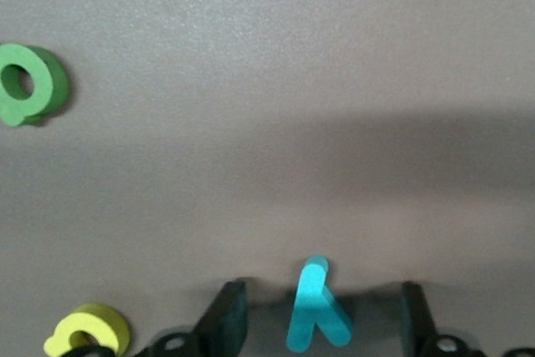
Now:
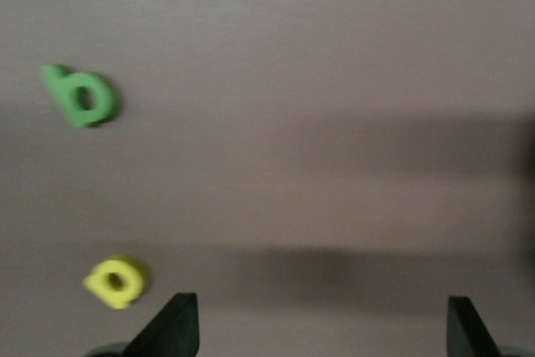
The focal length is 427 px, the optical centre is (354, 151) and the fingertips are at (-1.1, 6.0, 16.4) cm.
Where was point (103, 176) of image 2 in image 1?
[56, 195]
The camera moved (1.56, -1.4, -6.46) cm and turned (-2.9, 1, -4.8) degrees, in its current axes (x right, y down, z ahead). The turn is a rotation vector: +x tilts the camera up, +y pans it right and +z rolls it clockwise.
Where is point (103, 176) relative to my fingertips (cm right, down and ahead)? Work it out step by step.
Match in image 1: (56, 195)
Lens distortion: small
Corrected for the turn = (56, 195) rotated by (2.9, -1, 4.8) degrees = (44, 148)
Shift in x = 44 - 103 = -59 px
Pixels from centre = 44 - 354 = -310 px
Depth = (focal length * move right - pixels from centre * move ahead) / shift = (427 * 1.56 - (-310) * (-6.46)) / (-59) = (666.12 - 2002.6) / (-59) = -1336.48 / (-59) = 22.7 cm
Right of the camera ~ -13.5 cm
Down from the camera ~ 1.3 cm
From the fingertips = (right, down, depth) - fingertips = (-13.5, 1.3, 22.7) - (-1.1, 6.0, 16.4) = (-12.4, -4.7, 6.3) cm
Between the fingers? no
